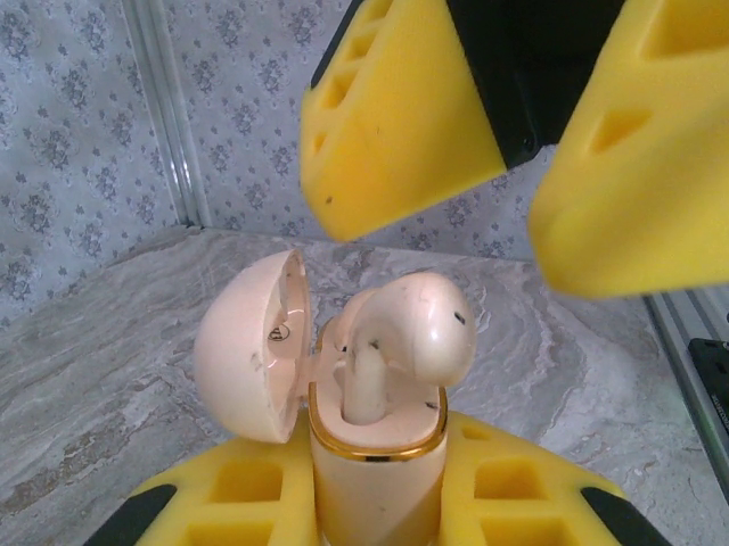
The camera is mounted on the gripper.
From the viewpoint of this photo, the open charging case at [376, 484] is 60 mm away.
Along the camera's viewing axis, pixel [689, 389] is 403 mm out.
Looking at pixel [555, 374] and pixel [215, 377], what sits nearer the lens is pixel [215, 377].
